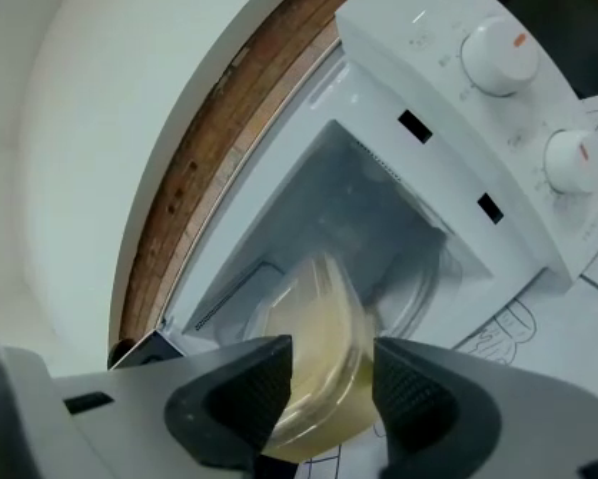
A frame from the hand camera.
Query: How much farther from the viewer is the point at column 130, row 265 than the point at column 479, row 219?
Result: approximately 0.733 metres
Query: the point at column 338, row 83 or the point at column 233, row 382 nearer to camera
Result: the point at column 233, row 382
Query: Please tell me the depth of the point at column 474, row 253 as seen from the camera.
Result: approximately 0.130 metres
Query: From where the camera sits, does the point at column 252, row 162 lie nearer than the point at column 394, row 163?
Result: no
